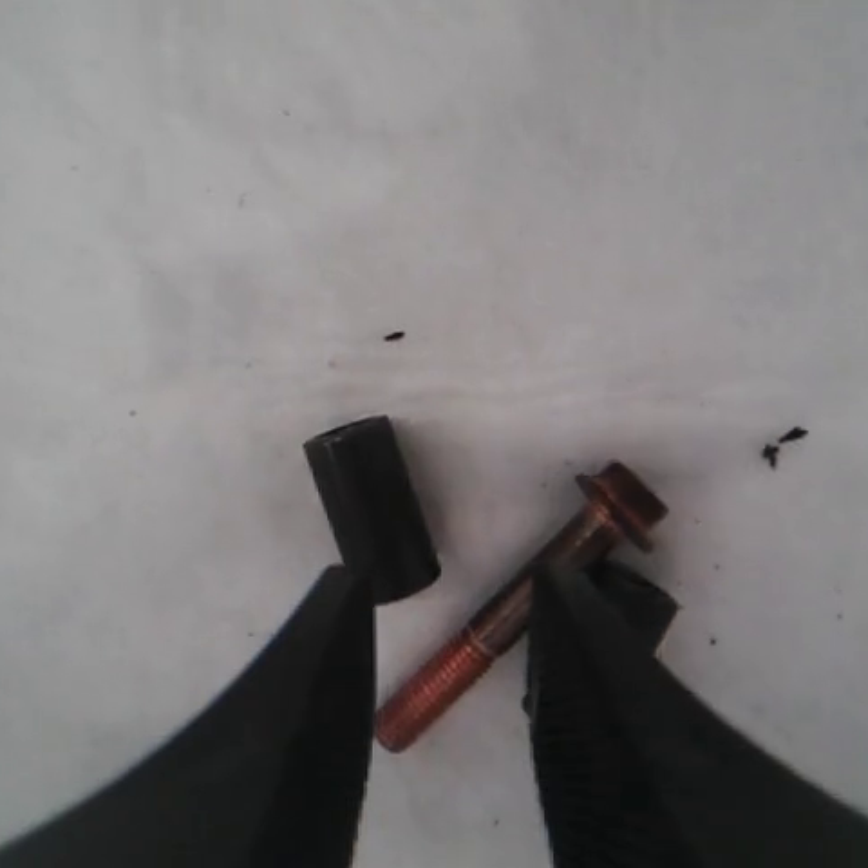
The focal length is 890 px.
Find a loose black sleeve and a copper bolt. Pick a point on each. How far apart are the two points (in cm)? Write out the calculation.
Loose black sleeve: at (371, 505), depth ≈ 16.0 cm
Copper bolt: at (514, 606), depth ≈ 17.1 cm
Difference across the image ≈ 3.4 cm
Depth difference = 17.1 - 16.0 = 1.1 cm
Straight-line distance = sqrt(difference across the image^2 + depth difference^2) = sqrt(3.4^2 + 1.1^2) = 3.6 cm
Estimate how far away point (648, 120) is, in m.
0.180
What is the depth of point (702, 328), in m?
0.181
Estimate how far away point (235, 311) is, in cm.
17.6
